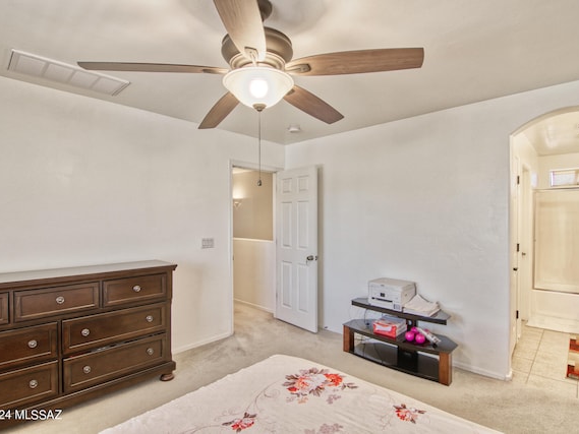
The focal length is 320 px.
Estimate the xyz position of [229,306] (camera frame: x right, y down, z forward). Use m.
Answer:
(-0.70, 1.05, 3.80)

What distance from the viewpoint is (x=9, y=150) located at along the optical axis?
2476 mm

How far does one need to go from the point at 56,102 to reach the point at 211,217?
1.68m

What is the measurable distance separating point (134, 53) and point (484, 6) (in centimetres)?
195

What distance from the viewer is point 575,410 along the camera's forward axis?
7.39ft

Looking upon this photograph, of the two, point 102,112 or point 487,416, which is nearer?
point 487,416

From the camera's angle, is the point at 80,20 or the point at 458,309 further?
the point at 458,309

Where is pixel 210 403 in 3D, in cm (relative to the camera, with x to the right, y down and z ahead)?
(-34, 80, 140)

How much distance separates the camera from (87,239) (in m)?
2.81

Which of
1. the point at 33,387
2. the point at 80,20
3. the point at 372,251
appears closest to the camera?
the point at 80,20

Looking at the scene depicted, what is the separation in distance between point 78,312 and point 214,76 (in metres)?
1.95

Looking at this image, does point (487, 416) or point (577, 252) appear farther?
point (577, 252)

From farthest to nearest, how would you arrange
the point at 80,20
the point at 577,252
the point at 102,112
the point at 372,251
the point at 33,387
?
the point at 577,252, the point at 372,251, the point at 102,112, the point at 33,387, the point at 80,20

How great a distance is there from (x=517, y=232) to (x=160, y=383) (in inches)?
148

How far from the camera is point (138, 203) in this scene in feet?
10.2

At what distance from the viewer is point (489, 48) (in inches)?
75.1

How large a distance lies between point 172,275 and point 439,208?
261 cm

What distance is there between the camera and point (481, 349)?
9.22 ft

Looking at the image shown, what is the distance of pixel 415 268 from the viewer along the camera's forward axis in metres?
3.23

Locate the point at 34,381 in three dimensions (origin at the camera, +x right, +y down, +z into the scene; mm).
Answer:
(-1683, 1089, 2180)

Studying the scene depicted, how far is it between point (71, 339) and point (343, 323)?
8.40ft

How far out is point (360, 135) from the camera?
3.69m

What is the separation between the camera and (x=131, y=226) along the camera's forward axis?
3070 millimetres
